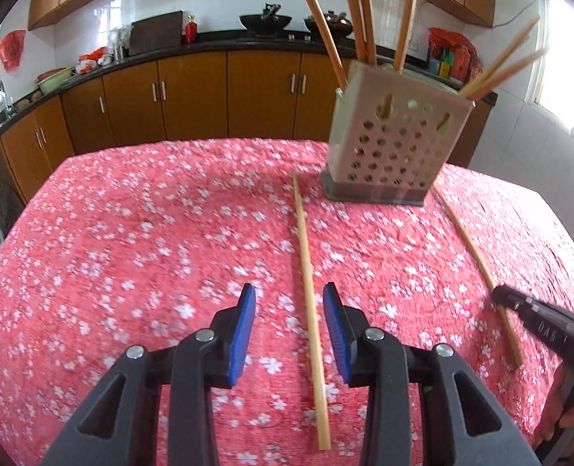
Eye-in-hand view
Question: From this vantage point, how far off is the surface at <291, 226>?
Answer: 217 millimeters

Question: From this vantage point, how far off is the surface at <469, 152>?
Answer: 1478 millimeters

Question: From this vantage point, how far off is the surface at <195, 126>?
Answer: 1202 millimeters

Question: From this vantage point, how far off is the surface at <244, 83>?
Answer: 1065 millimeters

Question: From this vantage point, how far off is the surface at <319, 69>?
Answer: 1046 millimeters

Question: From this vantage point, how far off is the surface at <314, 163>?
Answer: 296 millimeters

